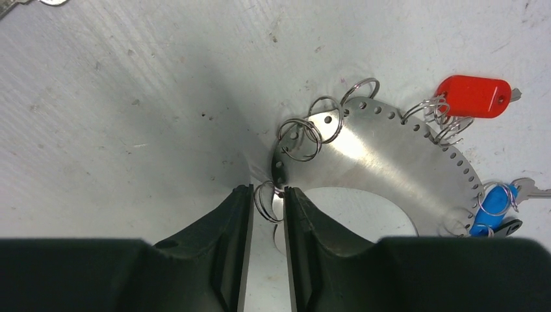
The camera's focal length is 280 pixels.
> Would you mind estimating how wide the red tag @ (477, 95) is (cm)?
2.2
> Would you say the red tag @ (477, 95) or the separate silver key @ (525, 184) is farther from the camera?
separate silver key
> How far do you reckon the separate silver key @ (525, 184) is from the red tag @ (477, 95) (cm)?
10.4
